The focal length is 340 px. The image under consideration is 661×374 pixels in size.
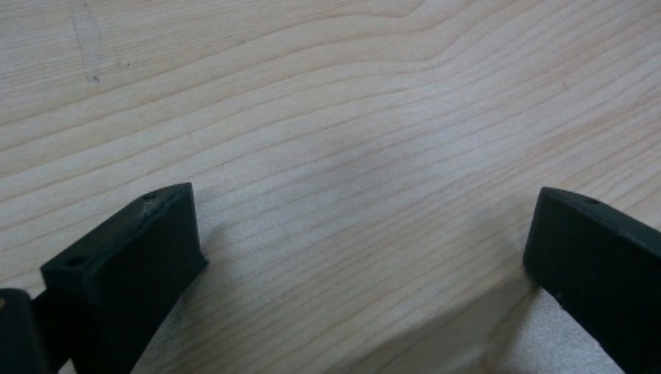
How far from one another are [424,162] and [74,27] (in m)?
0.148

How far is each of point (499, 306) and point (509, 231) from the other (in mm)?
22

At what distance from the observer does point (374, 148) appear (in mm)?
113

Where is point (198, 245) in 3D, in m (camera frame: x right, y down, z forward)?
(-0.035, 0.016, 0.090)

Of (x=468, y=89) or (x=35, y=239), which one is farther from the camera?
(x=468, y=89)

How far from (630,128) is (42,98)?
0.207 m

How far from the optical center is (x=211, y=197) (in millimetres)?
106

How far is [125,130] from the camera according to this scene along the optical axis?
4.55 inches

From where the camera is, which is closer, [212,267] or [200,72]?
[212,267]

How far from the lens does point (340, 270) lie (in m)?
0.096

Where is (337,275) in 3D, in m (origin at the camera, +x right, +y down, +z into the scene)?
(0.002, 0.025, 0.096)

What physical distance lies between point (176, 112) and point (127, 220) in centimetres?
6.2

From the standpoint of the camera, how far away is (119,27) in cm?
13.6

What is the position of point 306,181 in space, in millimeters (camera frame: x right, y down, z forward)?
(-8, -2, 108)

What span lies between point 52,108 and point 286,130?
8.4 centimetres

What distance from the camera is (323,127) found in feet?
0.381

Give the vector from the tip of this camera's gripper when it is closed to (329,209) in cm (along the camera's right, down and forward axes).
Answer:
(-1.0, -0.1, -1.0)

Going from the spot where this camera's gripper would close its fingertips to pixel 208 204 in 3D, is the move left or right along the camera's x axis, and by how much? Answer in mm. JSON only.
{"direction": "left", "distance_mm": 47}

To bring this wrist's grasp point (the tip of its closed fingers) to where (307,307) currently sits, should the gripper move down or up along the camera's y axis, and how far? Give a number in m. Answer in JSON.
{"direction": "down", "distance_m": 0.025}

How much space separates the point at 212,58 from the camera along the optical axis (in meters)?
0.129

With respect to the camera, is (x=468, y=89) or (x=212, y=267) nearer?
(x=212, y=267)

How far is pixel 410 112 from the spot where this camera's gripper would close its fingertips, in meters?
0.039

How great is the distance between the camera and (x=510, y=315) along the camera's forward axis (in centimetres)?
9.1

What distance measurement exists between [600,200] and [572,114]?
33 millimetres

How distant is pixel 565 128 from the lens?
0.381 feet
